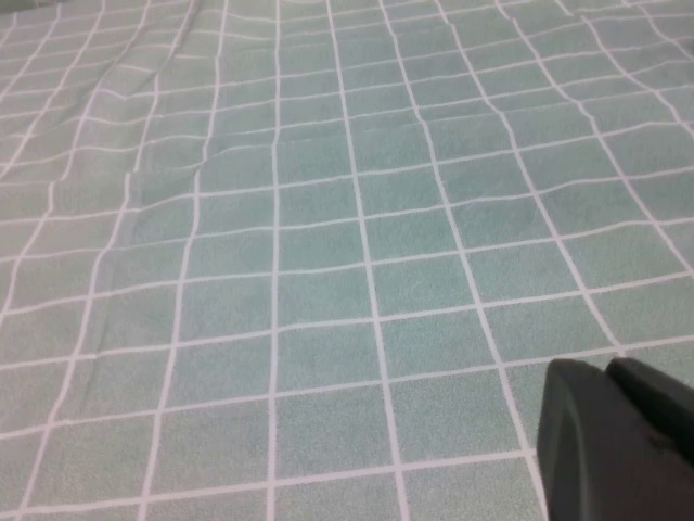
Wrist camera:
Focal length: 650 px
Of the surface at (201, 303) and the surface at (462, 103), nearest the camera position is the surface at (201, 303).
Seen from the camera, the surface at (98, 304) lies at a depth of 32 centimeters.
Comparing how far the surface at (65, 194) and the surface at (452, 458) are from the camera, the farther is the surface at (65, 194).
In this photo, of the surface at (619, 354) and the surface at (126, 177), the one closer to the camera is the surface at (619, 354).
